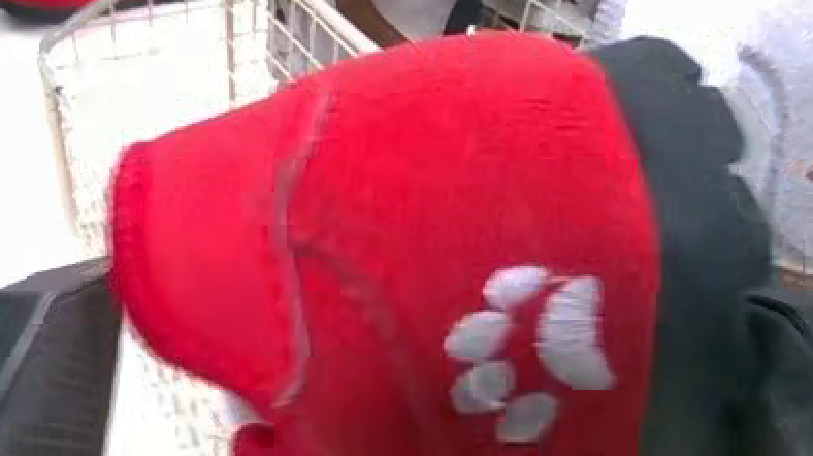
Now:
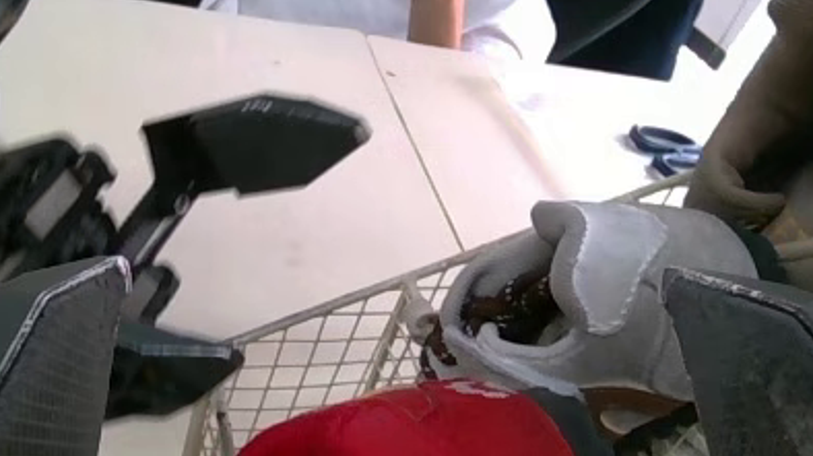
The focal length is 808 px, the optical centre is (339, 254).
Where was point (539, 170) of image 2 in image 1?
out of view
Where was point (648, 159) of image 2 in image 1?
out of view
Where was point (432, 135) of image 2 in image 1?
out of view
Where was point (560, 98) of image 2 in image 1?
out of view
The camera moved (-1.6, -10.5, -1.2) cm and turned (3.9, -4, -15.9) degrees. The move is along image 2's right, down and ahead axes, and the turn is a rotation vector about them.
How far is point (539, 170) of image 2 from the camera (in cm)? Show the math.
Match in image 1: out of view, so can't triangulate
Depth ~ 67.2 cm
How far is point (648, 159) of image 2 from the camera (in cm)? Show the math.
Match in image 1: out of view, so can't triangulate
Depth ~ 73.6 cm
